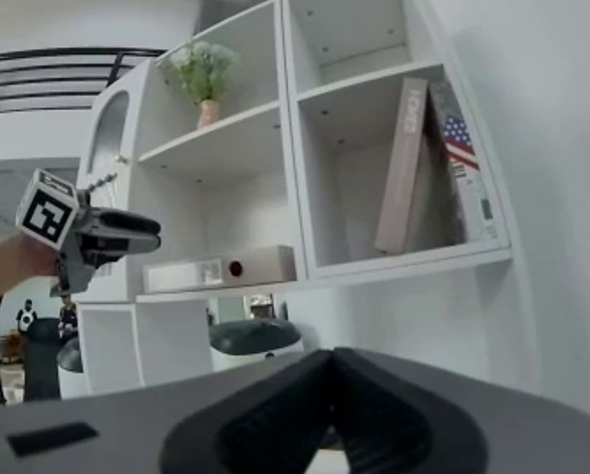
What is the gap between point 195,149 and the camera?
564 millimetres

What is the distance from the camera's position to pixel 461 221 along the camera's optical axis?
1.076ft

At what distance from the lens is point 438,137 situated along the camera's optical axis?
0.355 metres

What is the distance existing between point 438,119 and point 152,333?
69.3 cm

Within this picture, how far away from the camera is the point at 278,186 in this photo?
0.686m

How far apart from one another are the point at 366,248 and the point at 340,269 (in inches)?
9.62

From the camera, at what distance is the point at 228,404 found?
7.0 centimetres

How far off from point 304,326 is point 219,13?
12.790 ft

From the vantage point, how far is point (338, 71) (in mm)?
662

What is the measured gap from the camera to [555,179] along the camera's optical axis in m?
0.339

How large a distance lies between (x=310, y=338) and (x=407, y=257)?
131.7 cm

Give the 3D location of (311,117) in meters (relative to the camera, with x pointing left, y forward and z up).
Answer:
(-0.028, 0.479, 0.229)

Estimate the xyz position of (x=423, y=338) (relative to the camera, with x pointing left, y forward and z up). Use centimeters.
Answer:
(-37.2, 71.7, -31.2)

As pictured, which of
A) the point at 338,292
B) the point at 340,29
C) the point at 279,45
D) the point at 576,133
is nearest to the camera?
the point at 576,133

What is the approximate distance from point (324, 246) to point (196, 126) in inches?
24.27

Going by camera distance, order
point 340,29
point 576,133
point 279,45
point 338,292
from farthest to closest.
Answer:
point 338,292 > point 340,29 > point 279,45 > point 576,133

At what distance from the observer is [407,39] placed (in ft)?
1.746

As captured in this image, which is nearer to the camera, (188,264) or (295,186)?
(295,186)

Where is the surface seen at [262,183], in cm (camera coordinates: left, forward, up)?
(8.9, 70.6, 14.3)

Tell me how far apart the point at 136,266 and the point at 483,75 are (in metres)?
0.907

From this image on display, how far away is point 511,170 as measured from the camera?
0.430 meters

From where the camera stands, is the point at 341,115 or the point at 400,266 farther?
the point at 341,115

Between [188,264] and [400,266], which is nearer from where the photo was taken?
[400,266]
